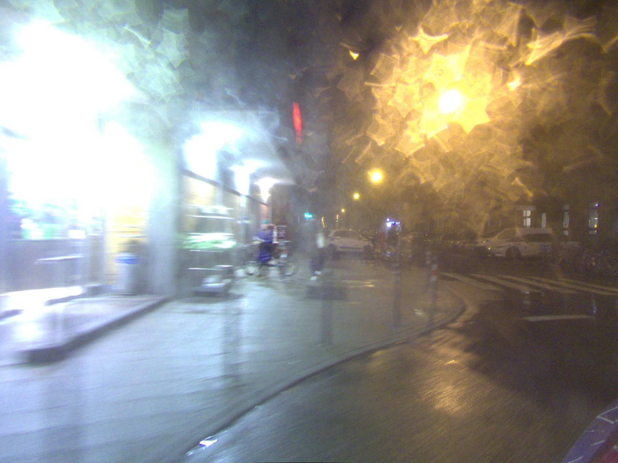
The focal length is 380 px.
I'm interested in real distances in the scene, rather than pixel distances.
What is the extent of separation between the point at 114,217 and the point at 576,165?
29739 millimetres

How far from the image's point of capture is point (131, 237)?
6842mm

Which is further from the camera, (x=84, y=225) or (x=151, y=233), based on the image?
(x=151, y=233)

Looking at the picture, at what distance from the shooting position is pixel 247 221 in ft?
44.4

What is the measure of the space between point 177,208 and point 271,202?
13.4 m

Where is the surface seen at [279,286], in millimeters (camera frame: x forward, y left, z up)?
(9036, 698, -1249)

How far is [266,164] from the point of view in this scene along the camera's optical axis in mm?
13678

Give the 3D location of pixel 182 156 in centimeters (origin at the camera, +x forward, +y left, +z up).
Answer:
(719, 239, 136)

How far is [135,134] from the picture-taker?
6.83 meters

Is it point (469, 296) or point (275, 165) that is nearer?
point (469, 296)

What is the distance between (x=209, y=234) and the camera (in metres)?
7.72

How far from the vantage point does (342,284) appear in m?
9.64

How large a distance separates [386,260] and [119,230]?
541 inches

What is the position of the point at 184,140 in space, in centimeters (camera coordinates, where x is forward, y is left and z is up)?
(731, 240, 168)

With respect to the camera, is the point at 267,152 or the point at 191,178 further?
the point at 267,152

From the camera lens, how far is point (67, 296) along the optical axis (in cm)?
586

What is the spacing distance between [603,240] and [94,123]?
92.0 ft

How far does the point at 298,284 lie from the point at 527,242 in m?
16.8

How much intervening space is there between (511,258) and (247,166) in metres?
16.3

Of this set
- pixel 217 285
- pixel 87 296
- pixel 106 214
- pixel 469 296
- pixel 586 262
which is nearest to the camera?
pixel 87 296

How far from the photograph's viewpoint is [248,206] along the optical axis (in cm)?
1388

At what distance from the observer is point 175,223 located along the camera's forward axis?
275 inches

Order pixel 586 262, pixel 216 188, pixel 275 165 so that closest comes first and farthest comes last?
pixel 216 188, pixel 275 165, pixel 586 262
